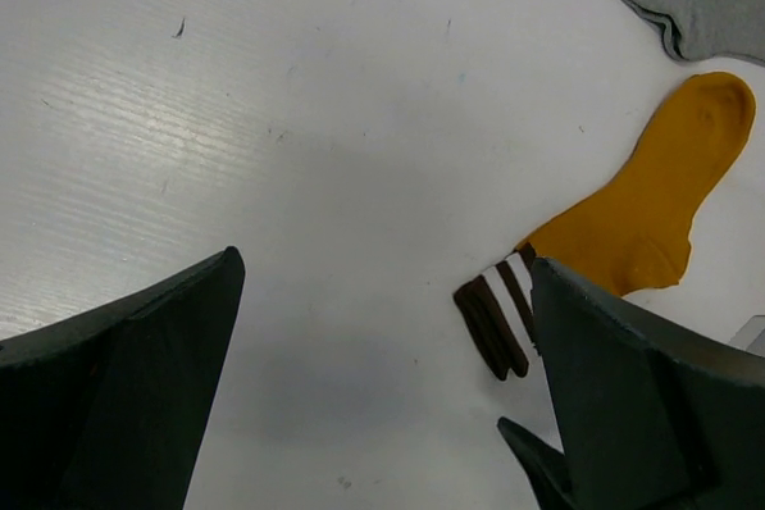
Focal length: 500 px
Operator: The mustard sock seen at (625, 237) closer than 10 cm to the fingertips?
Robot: no
